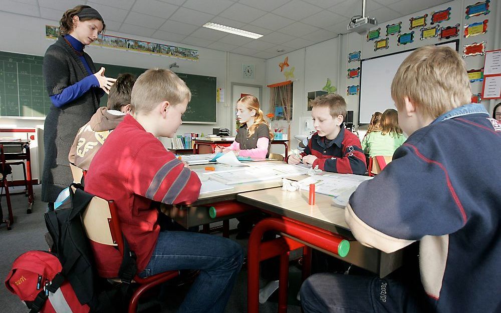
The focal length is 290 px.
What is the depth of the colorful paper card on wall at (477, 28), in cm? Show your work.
Edge pixels: (463, 32), (487, 25)
Physical size ≈ 30.6 cm
Size in the image = √((487 − 463)² + (32 − 25)²) = 25 px
Depth = focal length × physical size ÷ size in the image = 290 × 30.6 ÷ 25 = 355.0 cm
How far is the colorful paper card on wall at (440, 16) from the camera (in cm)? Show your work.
Edge pixels: (430, 19), (451, 12)
Physical size ≈ 28.5 cm
Size in the image = √((451 − 430)² + (19 − 12)²) = 22 px
Depth = focal length × physical size ÷ size in the image = 290 × 28.5 ÷ 22 = 375.7 cm
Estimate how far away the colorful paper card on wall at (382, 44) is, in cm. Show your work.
Edge pixels: (373, 45), (388, 42)
Physical size ≈ 23.4 cm
Size in the image = √((388 − 373)² + (45 − 42)²) = 15 px
Depth = focal length × physical size ÷ size in the image = 290 × 23.4 ÷ 15 = 452.4 cm
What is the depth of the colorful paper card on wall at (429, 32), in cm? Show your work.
Edge pixels: (420, 34), (439, 31)
Physical size ≈ 26.3 cm
Size in the image = √((439 − 420)² + (34 − 31)²) = 19 px
Depth = focal length × physical size ÷ size in the image = 290 × 26.3 ÷ 19 = 401.4 cm
